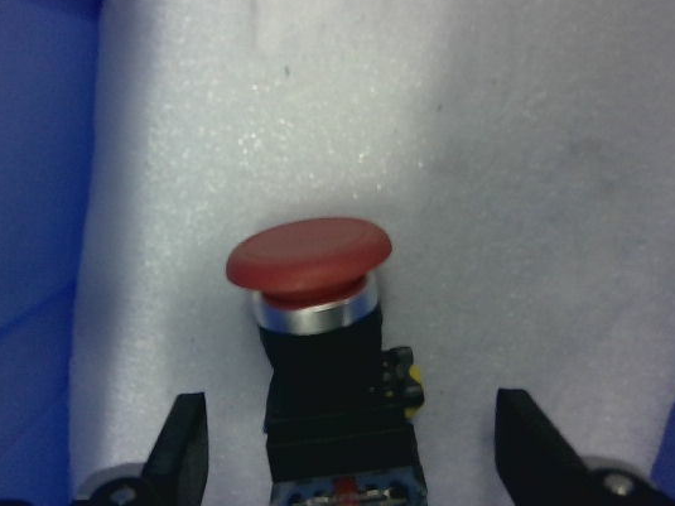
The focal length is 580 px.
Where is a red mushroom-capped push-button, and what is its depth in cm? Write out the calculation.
Position in the image: (305, 263)
Endpoints: (230, 278), (390, 246)
Apparent size = sqrt((390 - 230)^2 + (278 - 246)^2) = 163 px
Actual size: about 3.7 cm
Distance = focal length * actual size / apparent size = 580 * 3.7 / 163 = 13.2 cm
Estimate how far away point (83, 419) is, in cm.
16.6
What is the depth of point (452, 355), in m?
0.160
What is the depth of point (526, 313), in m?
0.157
